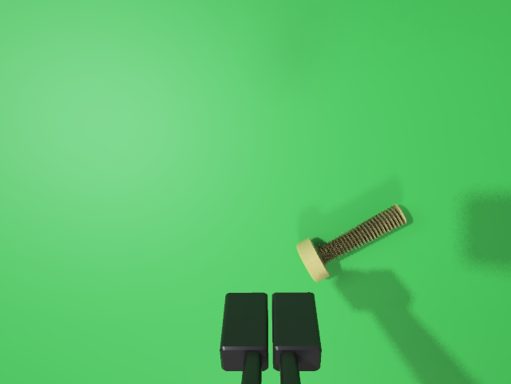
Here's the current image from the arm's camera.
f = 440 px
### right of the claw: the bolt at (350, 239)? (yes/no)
yes

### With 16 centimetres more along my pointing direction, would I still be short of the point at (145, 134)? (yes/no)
no

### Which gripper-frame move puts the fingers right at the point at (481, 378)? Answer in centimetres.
right: 7.9 centimetres, down: 6.8 centimetres, forward: 3.1 centimetres

